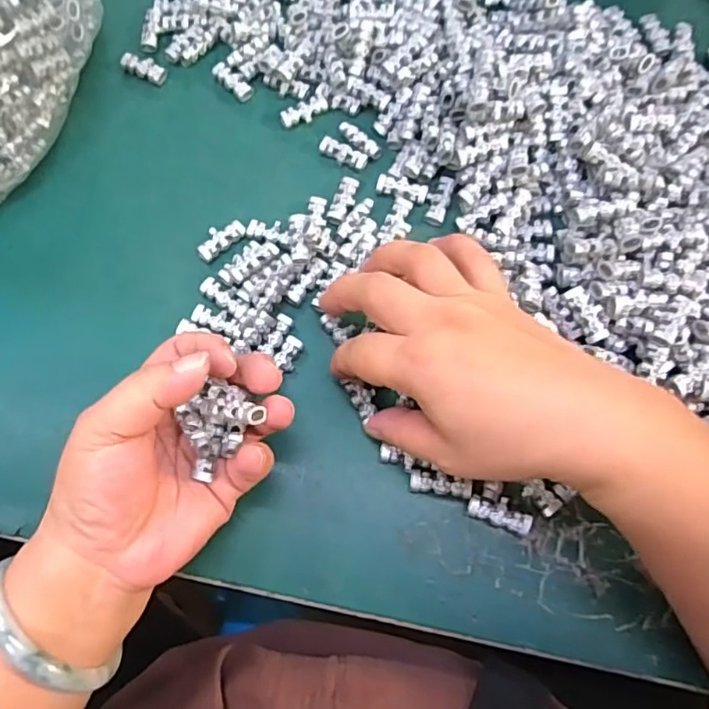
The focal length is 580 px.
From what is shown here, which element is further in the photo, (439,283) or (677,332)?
(677,332)

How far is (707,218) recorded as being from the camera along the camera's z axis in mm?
340

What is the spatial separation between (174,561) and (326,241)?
184mm

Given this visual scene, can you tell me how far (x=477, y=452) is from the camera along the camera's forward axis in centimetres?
24.6

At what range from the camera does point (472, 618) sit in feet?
0.937

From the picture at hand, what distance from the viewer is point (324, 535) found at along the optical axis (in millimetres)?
292

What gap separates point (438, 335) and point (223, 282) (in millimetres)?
134

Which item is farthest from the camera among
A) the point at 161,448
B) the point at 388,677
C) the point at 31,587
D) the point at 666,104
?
the point at 666,104

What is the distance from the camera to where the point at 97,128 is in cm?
35.1

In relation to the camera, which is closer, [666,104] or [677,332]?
[677,332]

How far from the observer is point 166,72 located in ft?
1.205

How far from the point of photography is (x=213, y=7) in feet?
1.242

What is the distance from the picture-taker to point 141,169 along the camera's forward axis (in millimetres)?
345

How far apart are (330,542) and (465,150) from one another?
0.229 meters

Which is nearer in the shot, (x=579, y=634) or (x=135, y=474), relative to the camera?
(x=135, y=474)

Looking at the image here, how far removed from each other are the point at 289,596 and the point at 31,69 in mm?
311

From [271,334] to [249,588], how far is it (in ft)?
0.425

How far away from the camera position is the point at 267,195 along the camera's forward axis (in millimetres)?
345

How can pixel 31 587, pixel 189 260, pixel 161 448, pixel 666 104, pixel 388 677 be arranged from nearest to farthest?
pixel 31 587, pixel 161 448, pixel 388 677, pixel 189 260, pixel 666 104

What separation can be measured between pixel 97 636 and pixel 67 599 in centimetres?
2.2

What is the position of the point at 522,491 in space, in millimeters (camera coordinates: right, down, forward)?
(82, 69, 303)

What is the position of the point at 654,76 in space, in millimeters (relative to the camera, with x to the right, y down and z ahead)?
(173, -162, 365)

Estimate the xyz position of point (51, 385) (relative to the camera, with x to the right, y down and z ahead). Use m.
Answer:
(-0.166, 0.017, 0.302)
